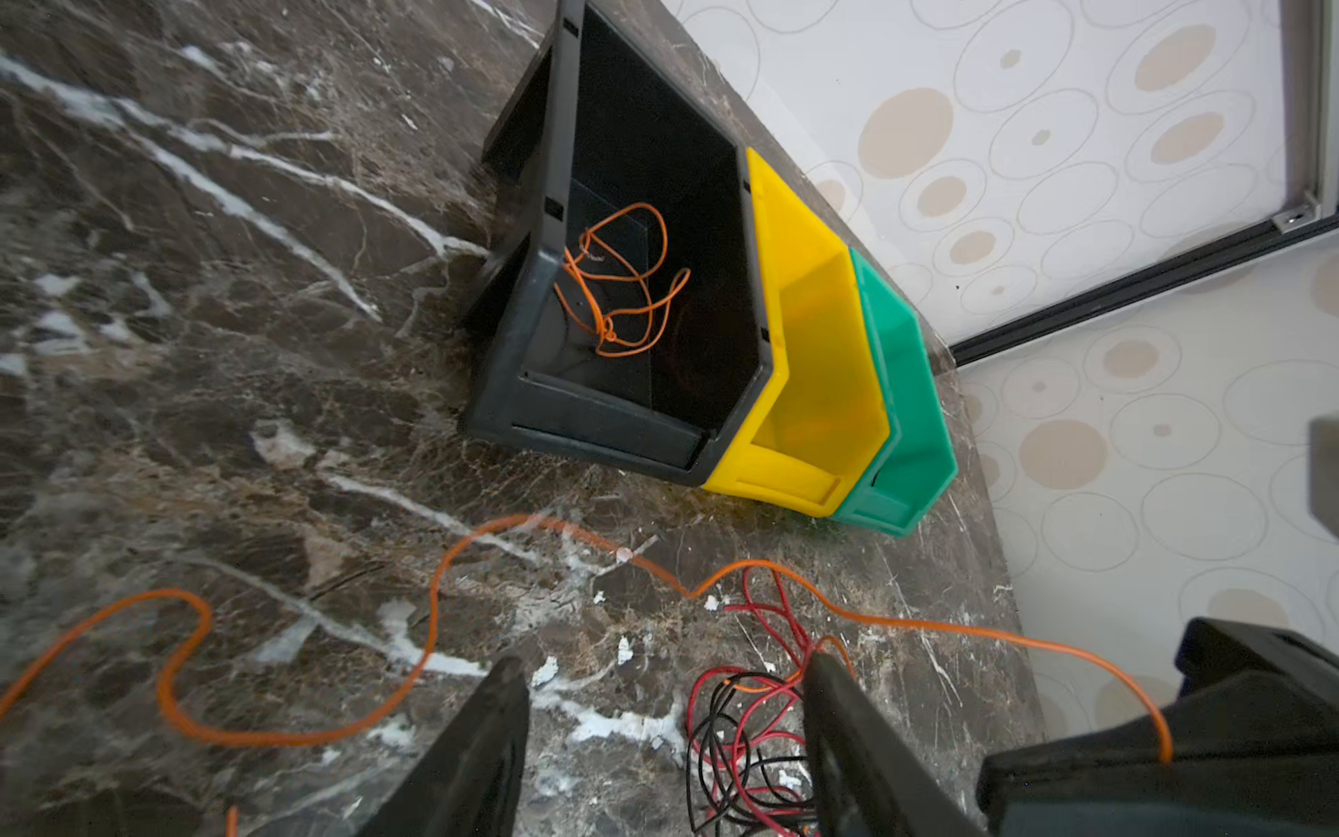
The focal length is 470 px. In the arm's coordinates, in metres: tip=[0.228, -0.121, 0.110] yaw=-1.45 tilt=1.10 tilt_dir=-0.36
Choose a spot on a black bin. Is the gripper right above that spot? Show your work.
Black bin: at (535, 290)
Going straight down, the gripper lands at: (456, 676)
Error right in the picture ≈ -0.021 m (measured parallel to the ground, though from here the point appears right of the landing spot)
Error up in the picture ≈ 0.103 m
Picture right, in the arm's axes = (cos(yaw), sin(yaw)) = (cos(-1.45), sin(-1.45)) = (0.121, -0.993)
Picture up, in the arm's axes = (-sin(yaw), cos(yaw)) = (0.993, 0.121)
Move = error right × picture right + error up × picture up = -0.021 × (0.121, -0.993) + 0.103 × (0.993, 0.121) = (0.100, 0.033) m
New position = tip + move = (0.228, -0.121) + (0.100, 0.033) = (0.328, -0.088) m
Distance to move = √(0.100² + 0.033²) = 0.105 m
Lined up (within 0.02 m)? 0.105 ≥ 0.02, so no
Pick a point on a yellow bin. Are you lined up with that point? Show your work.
Yellow bin: at (811, 347)
Going straight down, the gripper lands at: (456, 676)
Error right in the picture ≈ 0.203 m
Error up in the picture ≈ 0.194 m
Picture right, in the arm's axes = (cos(yaw), sin(yaw)) = (cos(-1.45), sin(-1.45)) = (0.121, -0.993)
Picture up, in the arm's axes = (-sin(yaw), cos(yaw)) = (0.993, 0.121)
Move = error right × picture right + error up × picture up = 0.203 × (0.121, -0.993) + 0.194 × (0.993, 0.121) = (0.217, -0.178) m
New position = tip + move = (0.228, -0.121) + (0.217, -0.178) = (0.445, -0.299) m
Distance to move = √(0.217² + (-0.178)²) = 0.281 m
Lined up (within 0.02 m)? 0.281 ≥ 0.02, so no
